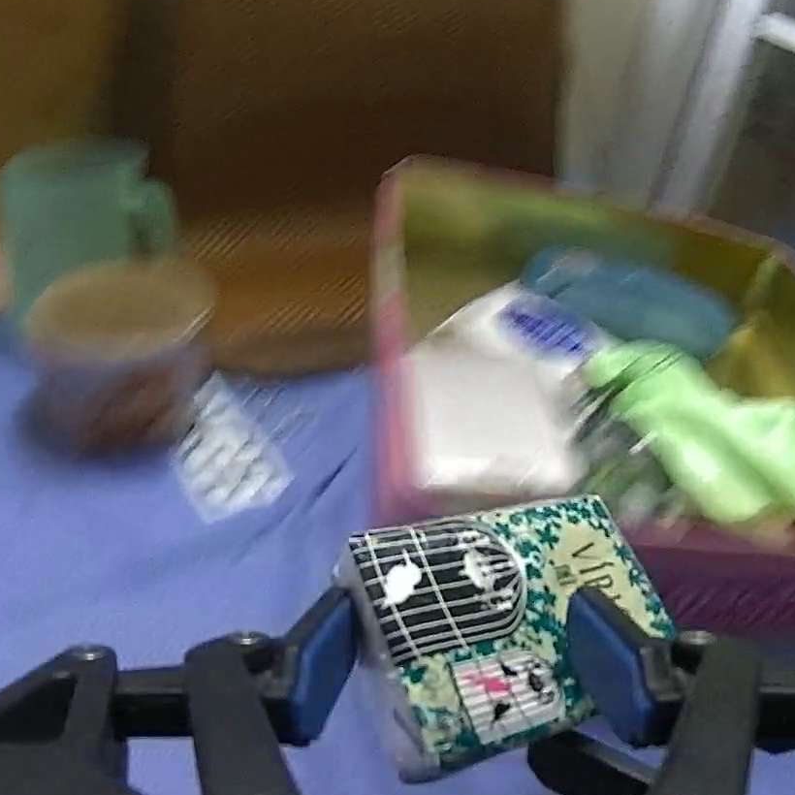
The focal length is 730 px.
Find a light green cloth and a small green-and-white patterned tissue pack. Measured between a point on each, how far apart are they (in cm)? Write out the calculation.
Light green cloth: at (729, 440), depth ≈ 33.7 cm
Small green-and-white patterned tissue pack: at (491, 623), depth ≈ 13.7 cm
Gap across the image ≈ 12.5 cm
Depth gap = 33.7 − 13.7 = 20.0 cm
Straight-line distance = √(gap across the image² + depth gap²) = √(12.5² + 20.0²) = 23.6 cm
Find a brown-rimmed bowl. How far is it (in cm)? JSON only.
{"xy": [118, 353], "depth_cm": 26.8}
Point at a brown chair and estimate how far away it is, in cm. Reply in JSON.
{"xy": [341, 110], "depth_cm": 45.0}
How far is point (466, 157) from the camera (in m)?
0.54
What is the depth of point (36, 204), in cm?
30.7
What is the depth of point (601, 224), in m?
0.49
